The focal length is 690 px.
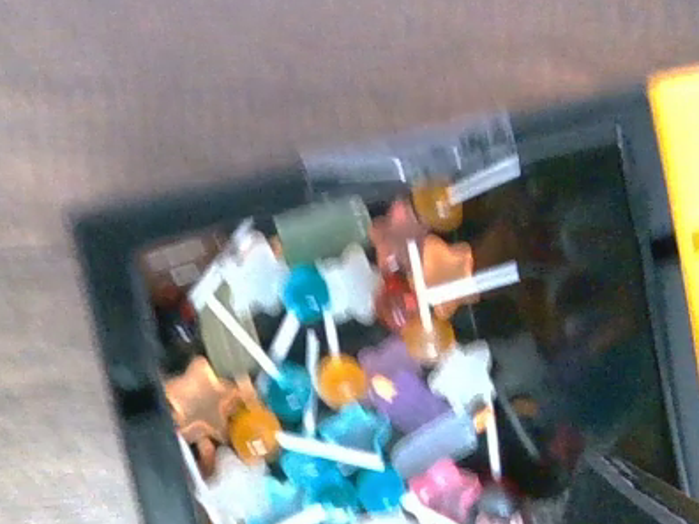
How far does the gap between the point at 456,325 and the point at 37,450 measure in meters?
0.13

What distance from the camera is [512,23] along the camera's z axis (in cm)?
22.7

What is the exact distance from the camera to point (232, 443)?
0.626 feet

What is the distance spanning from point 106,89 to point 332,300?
8.8 centimetres

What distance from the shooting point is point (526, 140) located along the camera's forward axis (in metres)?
0.14

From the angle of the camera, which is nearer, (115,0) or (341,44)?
(115,0)

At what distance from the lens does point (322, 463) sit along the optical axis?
19.9cm

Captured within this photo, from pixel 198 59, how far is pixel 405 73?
6.4 centimetres

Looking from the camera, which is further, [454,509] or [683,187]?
[454,509]

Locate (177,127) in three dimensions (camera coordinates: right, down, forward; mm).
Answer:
(-49, -38, 193)

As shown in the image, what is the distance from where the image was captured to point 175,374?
18.7 centimetres

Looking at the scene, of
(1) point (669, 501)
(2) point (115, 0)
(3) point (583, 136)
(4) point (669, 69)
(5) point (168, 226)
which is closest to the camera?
(1) point (669, 501)

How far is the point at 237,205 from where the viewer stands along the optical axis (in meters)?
0.12

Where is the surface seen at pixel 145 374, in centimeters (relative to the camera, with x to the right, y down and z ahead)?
(-3.5, 2.0, 11.7)

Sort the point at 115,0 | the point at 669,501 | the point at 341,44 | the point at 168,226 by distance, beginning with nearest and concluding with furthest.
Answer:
the point at 669,501, the point at 168,226, the point at 115,0, the point at 341,44

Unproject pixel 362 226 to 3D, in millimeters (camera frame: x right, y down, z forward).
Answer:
(3, -10, 205)

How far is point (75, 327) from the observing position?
18.6 cm

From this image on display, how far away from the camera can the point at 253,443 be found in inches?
7.55

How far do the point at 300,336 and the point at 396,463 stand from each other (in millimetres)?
48

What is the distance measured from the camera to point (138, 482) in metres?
0.12

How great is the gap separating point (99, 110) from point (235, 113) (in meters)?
0.04

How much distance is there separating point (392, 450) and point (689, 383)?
85mm

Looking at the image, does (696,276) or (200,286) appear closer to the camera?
(696,276)
